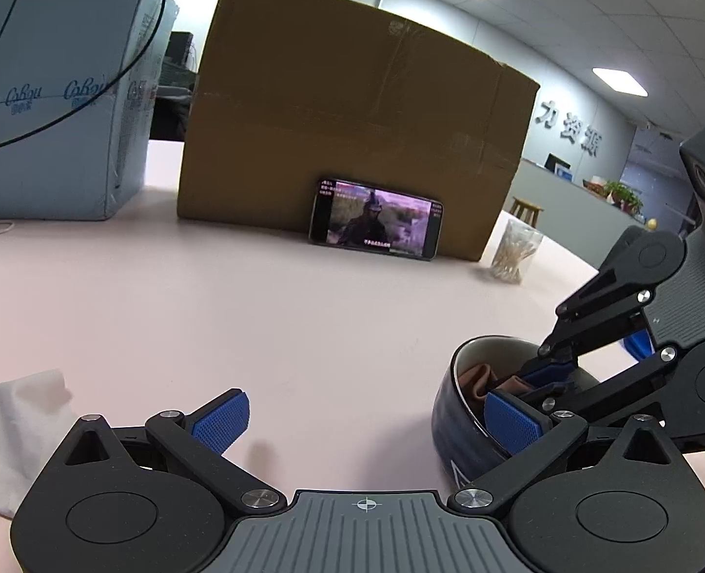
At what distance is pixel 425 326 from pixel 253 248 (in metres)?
0.186

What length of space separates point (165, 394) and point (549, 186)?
3424mm

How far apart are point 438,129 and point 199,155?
0.279 meters

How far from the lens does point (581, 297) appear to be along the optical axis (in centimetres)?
17.6

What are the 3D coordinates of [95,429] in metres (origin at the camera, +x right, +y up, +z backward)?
(-0.070, -0.037, -0.074)

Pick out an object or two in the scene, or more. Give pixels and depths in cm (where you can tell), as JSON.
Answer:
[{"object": "pale blue carton", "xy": [61, 98]}, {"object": "large cardboard box", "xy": [357, 113], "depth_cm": 37.9}, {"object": "lit phone", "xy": [374, 217], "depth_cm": 42.6}]

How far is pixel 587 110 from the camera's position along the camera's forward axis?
13.077 feet

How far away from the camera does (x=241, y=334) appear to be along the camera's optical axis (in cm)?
23.0

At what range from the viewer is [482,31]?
3.327 m

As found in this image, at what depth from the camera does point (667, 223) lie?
13.540 ft

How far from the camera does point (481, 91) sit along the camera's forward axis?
396mm

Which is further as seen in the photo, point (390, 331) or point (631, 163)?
point (631, 163)

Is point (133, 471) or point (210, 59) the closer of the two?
point (133, 471)

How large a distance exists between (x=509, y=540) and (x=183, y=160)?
0.417 meters

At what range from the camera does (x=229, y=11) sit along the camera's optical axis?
287mm

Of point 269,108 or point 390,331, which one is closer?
point 390,331

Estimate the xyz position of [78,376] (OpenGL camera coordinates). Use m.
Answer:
(-0.150, -0.047, -0.153)

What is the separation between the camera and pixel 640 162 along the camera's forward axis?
14.224 ft
